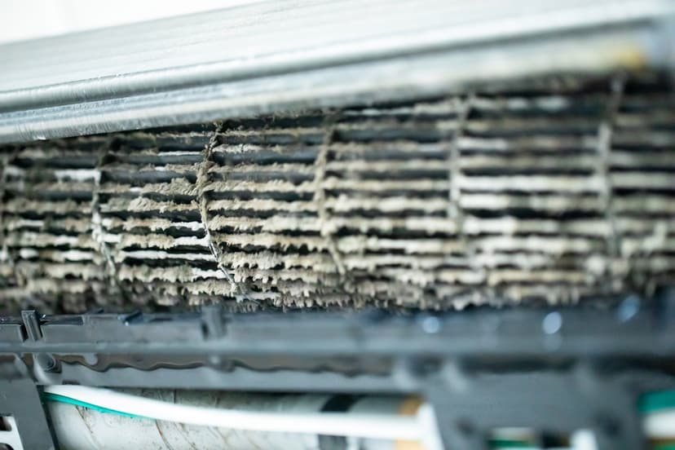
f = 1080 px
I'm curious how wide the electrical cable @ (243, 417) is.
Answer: 7mm.
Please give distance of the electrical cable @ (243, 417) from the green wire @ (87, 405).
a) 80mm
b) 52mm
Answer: a
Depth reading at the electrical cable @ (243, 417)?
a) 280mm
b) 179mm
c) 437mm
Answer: c
